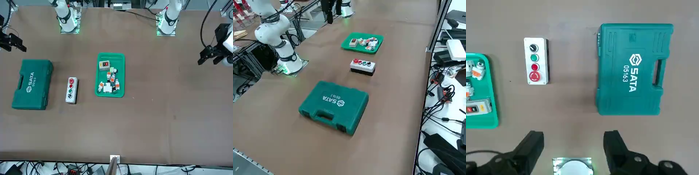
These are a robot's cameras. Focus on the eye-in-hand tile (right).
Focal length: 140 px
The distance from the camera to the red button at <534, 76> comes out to 51 centimeters.
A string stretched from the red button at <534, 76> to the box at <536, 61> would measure 5 centimeters.
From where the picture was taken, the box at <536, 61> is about 51 centimeters away.
